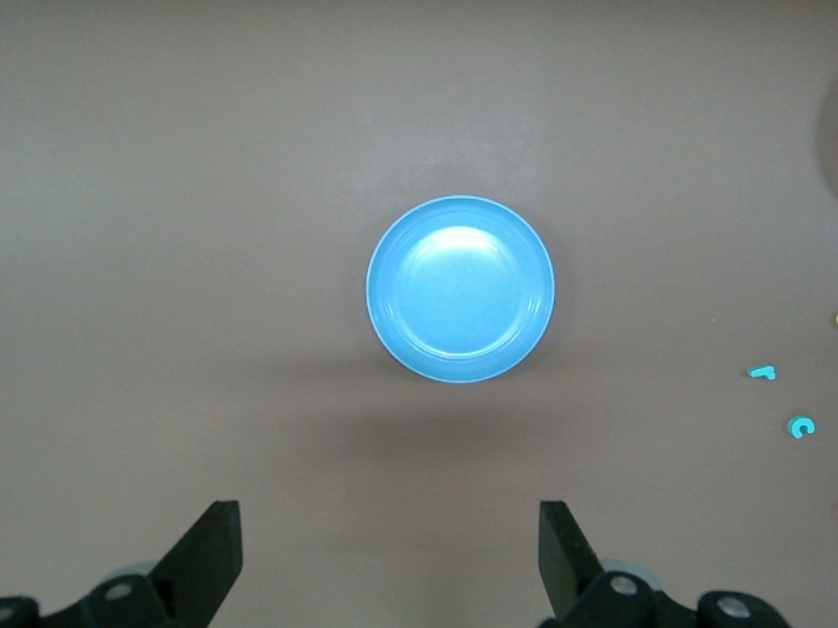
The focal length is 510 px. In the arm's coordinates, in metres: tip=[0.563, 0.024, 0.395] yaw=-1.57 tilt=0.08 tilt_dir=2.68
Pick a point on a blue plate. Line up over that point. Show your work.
Blue plate: at (461, 287)
Going straight down, the gripper lands at: (427, 318)
Offset right in the picture ≈ 0.038 m
Offset up in the picture ≈ 0.033 m
Picture right, in the arm's axes = (cos(yaw), sin(yaw)) = (cos(-1.57), sin(-1.57)) = (0.001, -1.000)
Picture up, in the arm's axes = (-sin(yaw), cos(yaw)) = (1.000, 0.001)
Move = offset right × picture right + offset up × picture up = 0.038 × (0.001, -1.000) + 0.033 × (1.000, 0.001) = (0.033, -0.038) m
Target = tip + move = (0.563, 0.024) + (0.033, -0.038) = (0.596, -0.014) m
Length of the move = √(0.033² + (-0.038)²) = 0.050 m
Lined up to begin with (within 0.02 m)? 0.050 ≥ 0.02, so no
